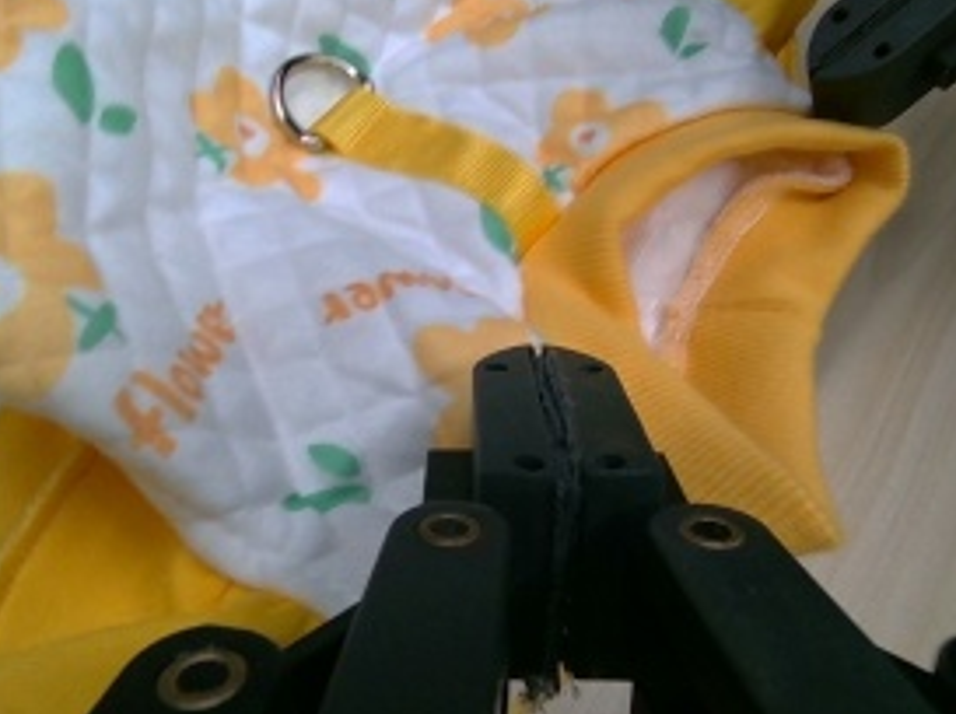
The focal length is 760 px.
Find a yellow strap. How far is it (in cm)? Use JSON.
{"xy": [376, 134], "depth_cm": 15.0}
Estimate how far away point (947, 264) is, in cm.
21.6
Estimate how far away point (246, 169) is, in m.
0.129
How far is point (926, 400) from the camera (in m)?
0.189
